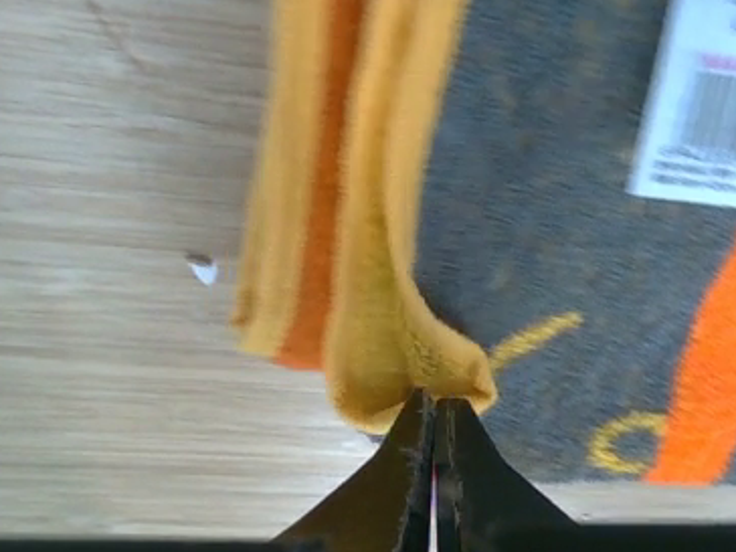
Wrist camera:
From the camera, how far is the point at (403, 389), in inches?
about 5.9 in
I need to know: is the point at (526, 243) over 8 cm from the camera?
yes
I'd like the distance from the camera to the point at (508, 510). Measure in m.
about 0.087 m
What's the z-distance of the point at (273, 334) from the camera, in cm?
about 15.4 cm
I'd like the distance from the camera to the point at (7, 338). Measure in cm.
about 16.6 cm
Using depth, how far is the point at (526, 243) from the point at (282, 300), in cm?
about 4.6 cm
